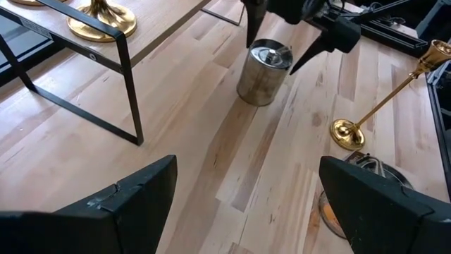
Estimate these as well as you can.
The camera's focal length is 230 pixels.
- the squat silver holder at pixel [264, 74] longest visible dimension: 11.6 cm
- the squat silver holder at pixel [264, 74] measured width: 7.1 cm
